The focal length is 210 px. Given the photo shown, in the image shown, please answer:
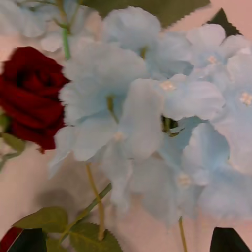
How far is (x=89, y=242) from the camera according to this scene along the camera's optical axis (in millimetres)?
190

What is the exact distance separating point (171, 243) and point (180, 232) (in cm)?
1.6

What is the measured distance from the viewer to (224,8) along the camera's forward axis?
17.2 cm

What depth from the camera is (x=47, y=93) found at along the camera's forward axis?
0.582ft

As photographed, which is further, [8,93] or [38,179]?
[38,179]

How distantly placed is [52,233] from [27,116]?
0.425 ft

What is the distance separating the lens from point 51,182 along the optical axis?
0.799 ft

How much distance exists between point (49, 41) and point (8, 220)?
241mm

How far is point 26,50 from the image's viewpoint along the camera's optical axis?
7.35 inches

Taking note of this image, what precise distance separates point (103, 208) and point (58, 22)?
21.0 cm

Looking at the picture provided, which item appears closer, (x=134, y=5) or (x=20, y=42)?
(x=134, y=5)

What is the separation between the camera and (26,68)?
181mm

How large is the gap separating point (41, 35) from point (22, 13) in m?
0.043

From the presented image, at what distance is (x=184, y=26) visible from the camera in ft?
0.603

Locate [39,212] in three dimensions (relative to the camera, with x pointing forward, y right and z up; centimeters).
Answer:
(20.9, -9.0, -9.0)

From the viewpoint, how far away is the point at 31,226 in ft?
0.677

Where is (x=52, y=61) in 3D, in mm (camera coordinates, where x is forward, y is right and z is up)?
(196, -70, 61)

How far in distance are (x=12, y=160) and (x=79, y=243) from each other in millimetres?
144

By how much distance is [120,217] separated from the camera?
8.31 inches

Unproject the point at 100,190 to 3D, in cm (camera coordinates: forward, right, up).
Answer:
(21.9, -2.7, -7.0)

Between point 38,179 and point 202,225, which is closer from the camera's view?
point 202,225
